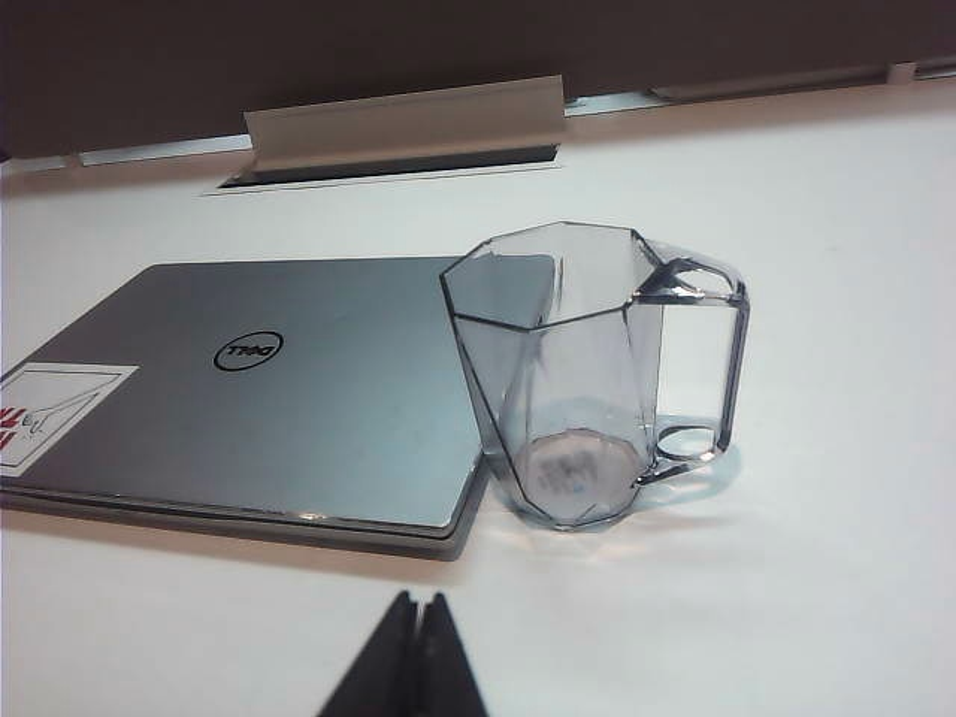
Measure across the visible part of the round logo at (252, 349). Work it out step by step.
Real span ≈ 4.0 cm
Edges: (214, 364), (282, 338)
Apparent span = √((282 - 214)² + (364 - 338)²) = 73 px
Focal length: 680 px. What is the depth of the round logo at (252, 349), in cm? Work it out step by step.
Depth = focal length × real span / apparent span = 680 × 4.0 / 73 = 37.3 cm
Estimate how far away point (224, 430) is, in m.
0.34
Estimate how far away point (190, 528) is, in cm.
30.6
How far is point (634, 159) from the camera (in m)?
0.60
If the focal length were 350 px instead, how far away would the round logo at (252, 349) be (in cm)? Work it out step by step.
Depth = focal length × real span / apparent span = 350 × 4.0 / 73 = 19.2 cm
